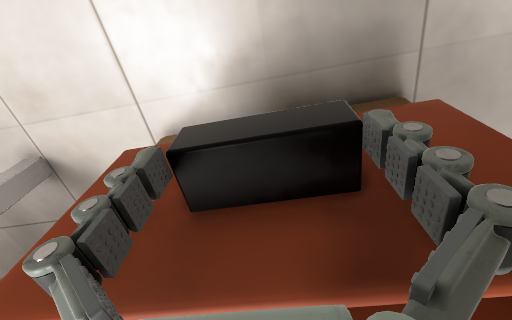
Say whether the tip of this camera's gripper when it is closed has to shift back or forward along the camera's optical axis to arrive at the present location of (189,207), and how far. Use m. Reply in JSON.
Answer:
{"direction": "forward", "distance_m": 0.029}

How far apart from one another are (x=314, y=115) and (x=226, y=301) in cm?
11.5

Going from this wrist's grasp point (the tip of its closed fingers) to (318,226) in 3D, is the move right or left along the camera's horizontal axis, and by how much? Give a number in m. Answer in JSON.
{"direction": "right", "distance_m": 0.034}

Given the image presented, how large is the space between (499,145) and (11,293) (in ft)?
1.078

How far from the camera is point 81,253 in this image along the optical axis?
0.095 metres

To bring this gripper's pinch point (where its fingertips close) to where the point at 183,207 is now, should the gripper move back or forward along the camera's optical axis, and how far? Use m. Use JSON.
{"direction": "forward", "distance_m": 0.038}

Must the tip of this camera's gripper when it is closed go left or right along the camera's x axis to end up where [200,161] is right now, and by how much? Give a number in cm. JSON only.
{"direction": "left", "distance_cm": 3.7}

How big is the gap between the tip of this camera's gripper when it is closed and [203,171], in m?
0.041

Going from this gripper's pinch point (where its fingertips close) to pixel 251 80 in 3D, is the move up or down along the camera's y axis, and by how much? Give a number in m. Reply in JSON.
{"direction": "up", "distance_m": 0.160}

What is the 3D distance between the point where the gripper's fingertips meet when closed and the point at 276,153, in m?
0.011

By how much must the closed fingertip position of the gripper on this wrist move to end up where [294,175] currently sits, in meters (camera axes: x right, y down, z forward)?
(0.022, 0.018, 0.012)

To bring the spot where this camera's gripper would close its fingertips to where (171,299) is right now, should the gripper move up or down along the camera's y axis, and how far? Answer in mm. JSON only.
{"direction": "down", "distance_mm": 78}

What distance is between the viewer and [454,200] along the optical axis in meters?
0.075

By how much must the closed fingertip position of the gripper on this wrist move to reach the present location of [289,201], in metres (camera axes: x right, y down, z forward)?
(0.020, 0.036, 0.021)

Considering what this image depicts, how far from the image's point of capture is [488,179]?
0.154m

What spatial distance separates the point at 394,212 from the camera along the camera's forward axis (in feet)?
0.479

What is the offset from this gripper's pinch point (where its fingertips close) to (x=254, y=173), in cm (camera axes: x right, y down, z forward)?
(-0.3, 1.7, 1.2)

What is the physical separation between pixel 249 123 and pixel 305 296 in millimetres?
105

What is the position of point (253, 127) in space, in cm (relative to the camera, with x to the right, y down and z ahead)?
(-0.2, -2.1, 16.2)

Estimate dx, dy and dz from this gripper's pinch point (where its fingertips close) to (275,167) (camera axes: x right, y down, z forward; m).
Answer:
(0.010, 0.013, 0.009)
